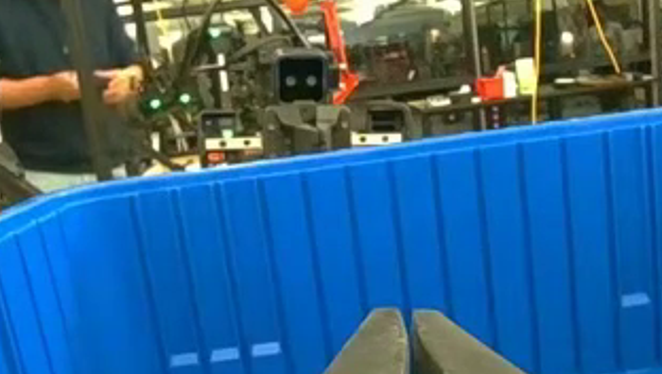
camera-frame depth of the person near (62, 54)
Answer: Around 194.0 centimeters.
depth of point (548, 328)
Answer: Around 50.9 centimeters.
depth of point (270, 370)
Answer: Around 51.6 centimeters.
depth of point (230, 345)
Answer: Around 51.4 centimeters.
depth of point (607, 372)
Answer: Around 51.3 centimeters.
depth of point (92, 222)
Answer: Around 50.0 centimeters.
